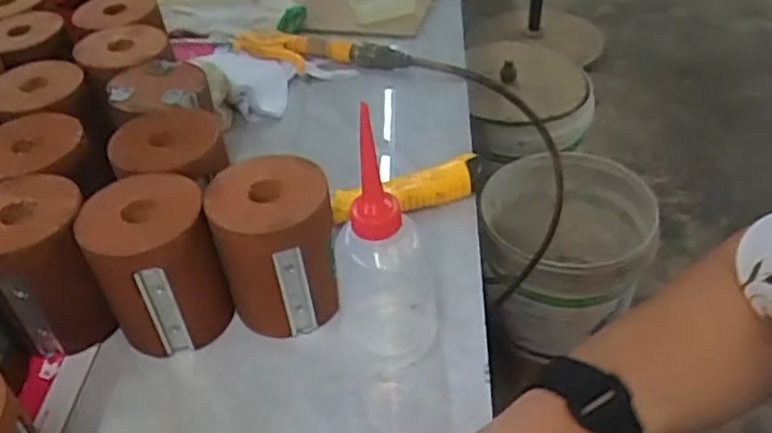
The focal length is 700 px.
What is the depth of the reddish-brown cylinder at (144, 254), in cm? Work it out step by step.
Opposite edges: (130, 175), (181, 351)
Actual size ≈ 12.4 cm
Size in pixels = √((181 - 130)² + (351 - 175)²) = 183 px
Distance = focal length × actual size / size in pixels = 700 × 12.4 / 183 = 47.4 cm
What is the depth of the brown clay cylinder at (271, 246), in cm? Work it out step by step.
Opposite edges: (273, 155), (273, 338)
Actual size ≈ 12.4 cm
Size in pixels = 338 - 155 = 183 px
Distance = focal length × actual size / size in pixels = 700 × 12.4 / 183 = 47.4 cm
